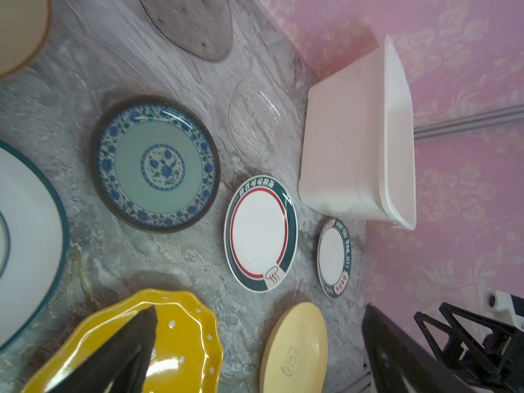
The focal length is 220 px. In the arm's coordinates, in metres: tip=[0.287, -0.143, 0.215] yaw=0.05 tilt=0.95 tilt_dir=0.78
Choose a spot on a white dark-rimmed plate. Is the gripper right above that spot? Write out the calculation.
White dark-rimmed plate: at (7, 221)
Where the gripper would land: (116, 260)
Error right in the picture ≈ -0.080 m
Error up in the picture ≈ 0.039 m
Picture right, in the arm's axes = (cos(yaw), sin(yaw)) = (cos(0.05), sin(0.05)) = (0.999, 0.050)
Picture up, in the arm's axes = (-sin(yaw), cos(yaw)) = (-0.050, 0.999)
Move = error right * picture right + error up * picture up = -0.080 * (0.999, 0.050) + 0.039 * (-0.050, 0.999) = (-0.082, 0.035) m
Target = tip + move = (0.287, -0.143) + (-0.082, 0.035) = (0.205, -0.108) m
Length of the move = sqrt((-0.082)^2 + 0.035^2) = 0.089 m
Lined up (within 0.02 m)? 0.089 >= 0.02, so no
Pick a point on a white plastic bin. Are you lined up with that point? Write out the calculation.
White plastic bin: at (356, 180)
Where the gripper would land: (116, 260)
Error right in the picture ≈ 0.344 m
Error up in the picture ≈ 0.104 m
Picture right, in the arm's axes = (cos(yaw), sin(yaw)) = (cos(0.05), sin(0.05)) = (0.999, 0.050)
Picture up, in the arm's axes = (-sin(yaw), cos(yaw)) = (-0.050, 0.999)
Move = error right * picture right + error up * picture up = 0.344 * (0.999, 0.050) + 0.104 * (-0.050, 0.999) = (0.338, 0.121) m
Target = tip + move = (0.287, -0.143) + (0.338, 0.121) = (0.625, -0.022) m
Length of the move = sqrt(0.338^2 + 0.121^2) = 0.359 m
Lined up (within 0.02 m)? 0.359 >= 0.02, so no
